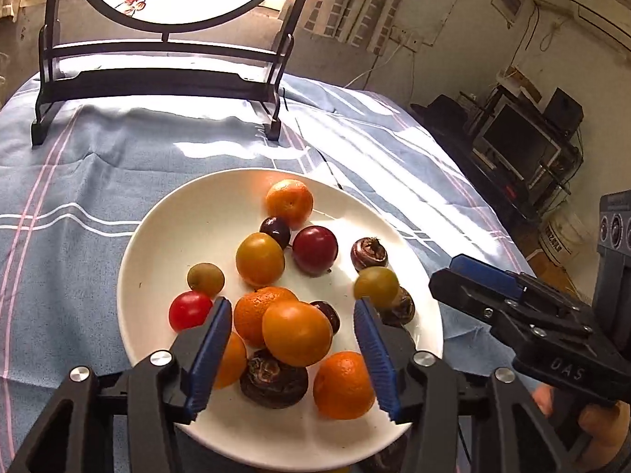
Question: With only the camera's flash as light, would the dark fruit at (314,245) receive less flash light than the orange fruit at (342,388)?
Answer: yes

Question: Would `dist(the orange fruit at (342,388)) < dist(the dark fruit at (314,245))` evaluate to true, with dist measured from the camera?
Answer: yes

